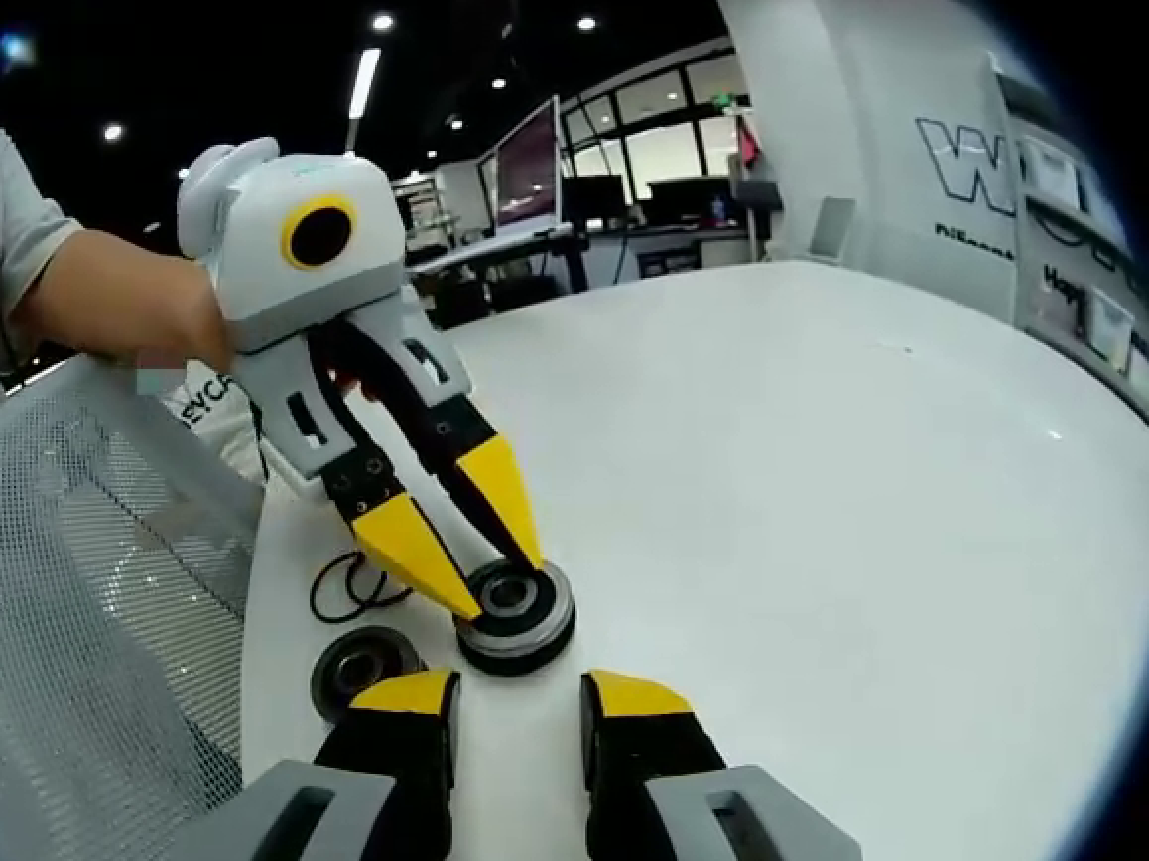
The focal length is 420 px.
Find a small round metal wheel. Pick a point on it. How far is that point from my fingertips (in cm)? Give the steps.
Where the fingertips would meet: pixel (534, 655), depth ≈ 12.5 cm
Small round metal wheel: pixel (526, 619), depth ≈ 12.7 cm
Forward = object depth − fingertip depth = 12.7 − 12.5 = 0.2 cm
Right of the fingertips ≈ -0.3 cm
Down from the fingertips ≈ -1.2 cm
Distance = √(forward² + right² + down²) = √(0.2² + (-0.3)² + (-1.2)²) = 1.3 cm
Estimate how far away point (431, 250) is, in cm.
77.1
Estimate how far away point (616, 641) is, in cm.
13.4
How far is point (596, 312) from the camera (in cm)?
49.8
